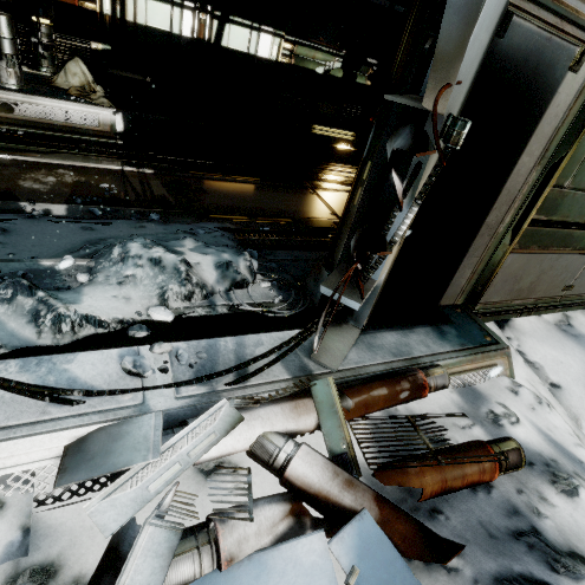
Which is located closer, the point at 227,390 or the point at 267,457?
the point at 267,457

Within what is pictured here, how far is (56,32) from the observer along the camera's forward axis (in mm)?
8000

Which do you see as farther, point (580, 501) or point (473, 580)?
point (580, 501)

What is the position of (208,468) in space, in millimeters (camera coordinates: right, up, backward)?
(-535, -1141, -2512)

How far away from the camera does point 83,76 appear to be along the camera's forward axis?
26.1 feet

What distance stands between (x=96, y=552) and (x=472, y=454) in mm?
2441

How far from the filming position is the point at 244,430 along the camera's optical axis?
2528 millimetres

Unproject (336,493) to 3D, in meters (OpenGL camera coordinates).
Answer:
(0.28, -1.24, -2.35)

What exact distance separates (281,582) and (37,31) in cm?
883

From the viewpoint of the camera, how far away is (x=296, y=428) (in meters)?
2.69

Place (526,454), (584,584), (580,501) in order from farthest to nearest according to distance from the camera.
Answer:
(526,454), (580,501), (584,584)

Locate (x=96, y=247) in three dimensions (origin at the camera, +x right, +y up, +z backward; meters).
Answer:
(-1.97, 0.45, -3.96)

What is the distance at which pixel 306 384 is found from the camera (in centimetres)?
283

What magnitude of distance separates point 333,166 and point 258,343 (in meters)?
7.56

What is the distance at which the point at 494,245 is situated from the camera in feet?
13.3

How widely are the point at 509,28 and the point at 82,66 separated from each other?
8.35 metres

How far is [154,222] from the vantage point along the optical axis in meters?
5.13

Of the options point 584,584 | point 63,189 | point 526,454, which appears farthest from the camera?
point 63,189

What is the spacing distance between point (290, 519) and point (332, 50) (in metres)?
11.3

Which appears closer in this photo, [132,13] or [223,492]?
[223,492]

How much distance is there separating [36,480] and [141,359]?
0.85m

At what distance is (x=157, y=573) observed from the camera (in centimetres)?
186

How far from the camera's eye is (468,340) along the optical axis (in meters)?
3.96
